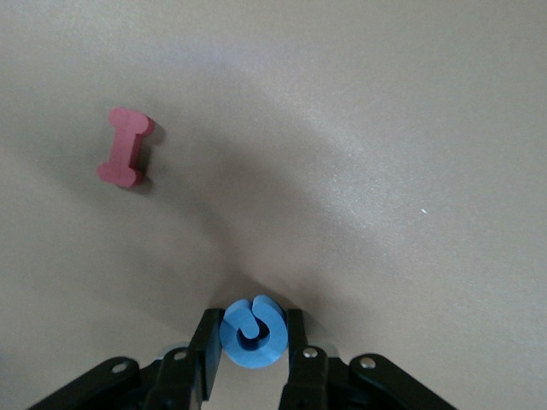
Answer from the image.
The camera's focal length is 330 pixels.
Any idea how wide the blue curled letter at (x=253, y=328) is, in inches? 1.2 inches wide.
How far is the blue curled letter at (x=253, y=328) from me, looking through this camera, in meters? Maybe 0.143 meters.
